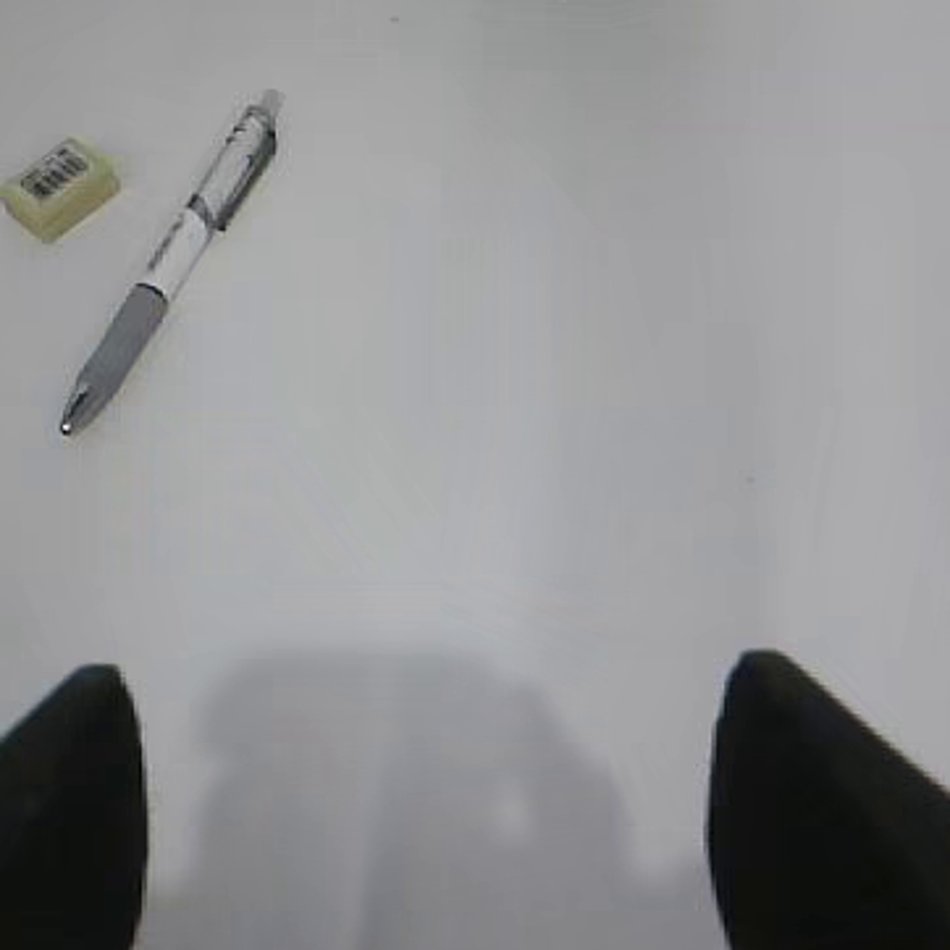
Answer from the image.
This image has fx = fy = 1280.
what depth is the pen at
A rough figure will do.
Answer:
405 mm
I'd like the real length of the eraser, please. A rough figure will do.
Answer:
36 mm
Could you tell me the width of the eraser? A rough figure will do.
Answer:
23 mm
